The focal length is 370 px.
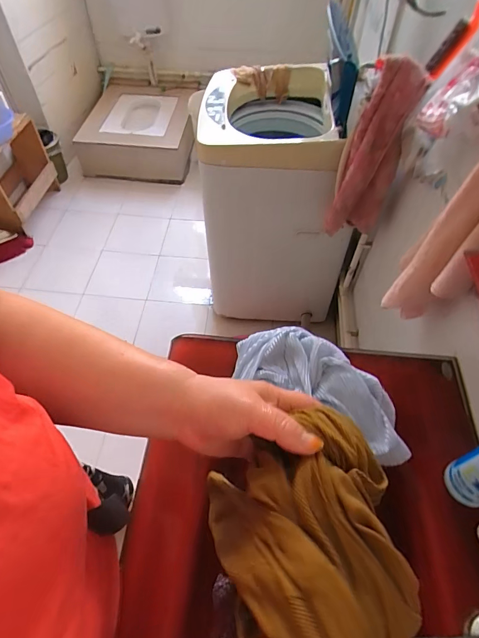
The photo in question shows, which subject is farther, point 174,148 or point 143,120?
point 143,120

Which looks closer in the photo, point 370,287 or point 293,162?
point 293,162

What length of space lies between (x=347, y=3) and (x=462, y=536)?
1.80m

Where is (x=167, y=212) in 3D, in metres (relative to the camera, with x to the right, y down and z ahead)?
(-0.414, -0.609, 2.114)

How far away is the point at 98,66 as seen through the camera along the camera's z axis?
2.32 metres

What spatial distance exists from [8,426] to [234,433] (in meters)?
0.16

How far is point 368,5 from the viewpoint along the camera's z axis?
1313 mm

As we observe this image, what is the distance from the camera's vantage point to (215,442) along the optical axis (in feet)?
1.03

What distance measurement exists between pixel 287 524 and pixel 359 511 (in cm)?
4.9

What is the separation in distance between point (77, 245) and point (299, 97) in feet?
4.55

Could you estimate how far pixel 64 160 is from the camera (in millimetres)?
2139

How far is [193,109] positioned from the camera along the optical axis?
2136 mm

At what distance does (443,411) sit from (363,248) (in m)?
0.69

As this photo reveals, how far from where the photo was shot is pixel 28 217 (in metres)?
1.99

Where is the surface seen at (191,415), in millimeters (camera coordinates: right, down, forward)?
(-39, 79, 301)

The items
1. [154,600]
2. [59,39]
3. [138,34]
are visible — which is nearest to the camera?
[154,600]

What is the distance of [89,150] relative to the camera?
6.940 ft

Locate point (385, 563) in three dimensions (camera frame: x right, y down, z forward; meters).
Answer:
(0.091, 0.153, 0.230)

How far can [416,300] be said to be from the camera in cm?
64.6

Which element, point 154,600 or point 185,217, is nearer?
point 154,600

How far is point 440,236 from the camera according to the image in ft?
1.87

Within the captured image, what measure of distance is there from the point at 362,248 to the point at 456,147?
21.60 inches

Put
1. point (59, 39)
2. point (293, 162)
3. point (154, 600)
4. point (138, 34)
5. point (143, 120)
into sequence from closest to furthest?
point (154, 600), point (293, 162), point (59, 39), point (138, 34), point (143, 120)
